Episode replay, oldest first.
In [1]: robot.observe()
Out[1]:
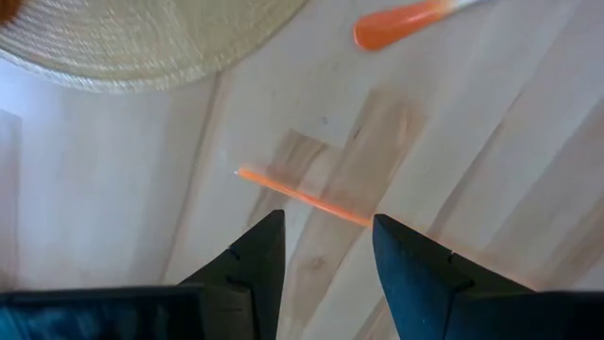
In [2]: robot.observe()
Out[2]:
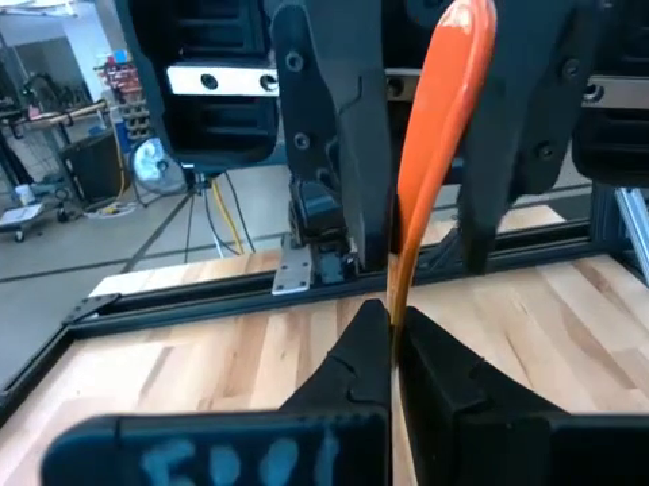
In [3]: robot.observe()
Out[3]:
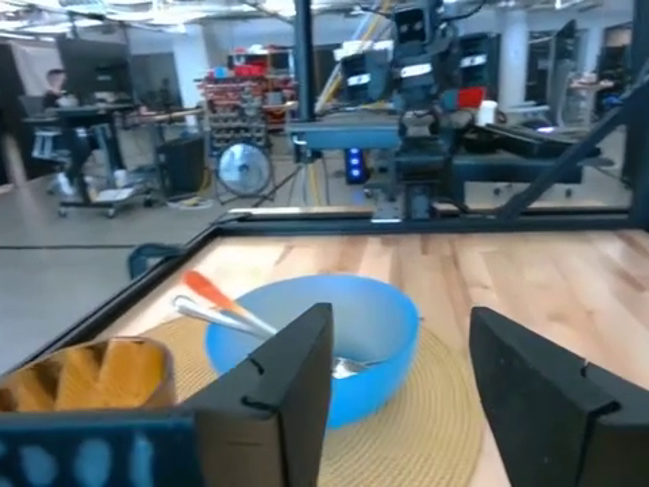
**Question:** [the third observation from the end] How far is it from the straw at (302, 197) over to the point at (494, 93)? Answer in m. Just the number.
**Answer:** 0.146

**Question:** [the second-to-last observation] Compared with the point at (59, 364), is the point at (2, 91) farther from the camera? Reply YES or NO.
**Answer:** YES.

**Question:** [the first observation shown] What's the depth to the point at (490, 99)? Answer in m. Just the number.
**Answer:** 0.194

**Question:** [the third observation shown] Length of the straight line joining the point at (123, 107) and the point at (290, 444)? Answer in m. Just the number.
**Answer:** 4.166

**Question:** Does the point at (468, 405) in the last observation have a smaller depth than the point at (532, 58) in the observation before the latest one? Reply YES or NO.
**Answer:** NO.

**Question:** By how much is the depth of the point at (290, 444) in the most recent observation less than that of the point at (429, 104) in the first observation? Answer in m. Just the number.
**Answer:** 0.131

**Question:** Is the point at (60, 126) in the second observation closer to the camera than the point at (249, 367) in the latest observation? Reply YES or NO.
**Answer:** NO.

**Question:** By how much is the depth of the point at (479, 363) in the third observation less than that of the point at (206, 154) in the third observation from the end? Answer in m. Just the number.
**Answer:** 0.133

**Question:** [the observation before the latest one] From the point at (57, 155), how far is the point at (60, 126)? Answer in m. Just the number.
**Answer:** 0.307

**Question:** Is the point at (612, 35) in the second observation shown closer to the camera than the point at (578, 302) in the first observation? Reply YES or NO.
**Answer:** NO.

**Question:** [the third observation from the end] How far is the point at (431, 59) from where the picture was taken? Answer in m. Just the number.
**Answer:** 0.189

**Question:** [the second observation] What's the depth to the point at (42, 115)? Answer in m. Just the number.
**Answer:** 3.714

